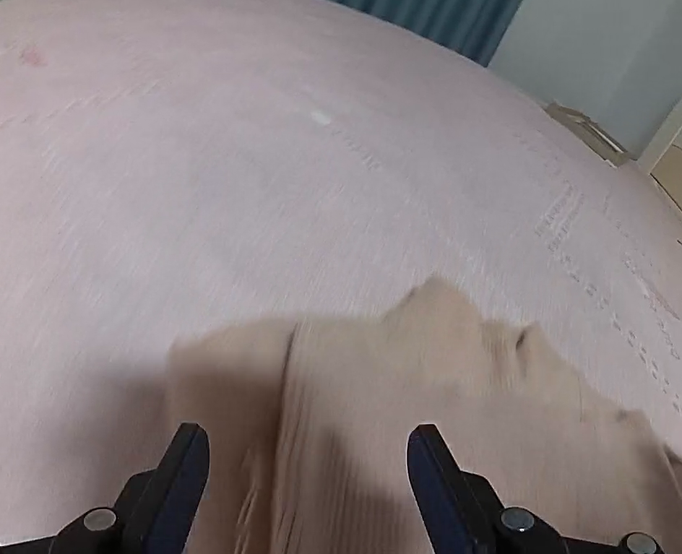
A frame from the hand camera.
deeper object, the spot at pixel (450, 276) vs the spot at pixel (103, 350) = The spot at pixel (450, 276).
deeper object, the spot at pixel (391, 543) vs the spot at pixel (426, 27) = The spot at pixel (426, 27).
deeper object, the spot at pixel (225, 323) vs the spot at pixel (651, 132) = The spot at pixel (651, 132).
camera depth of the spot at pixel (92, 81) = 419 millimeters.
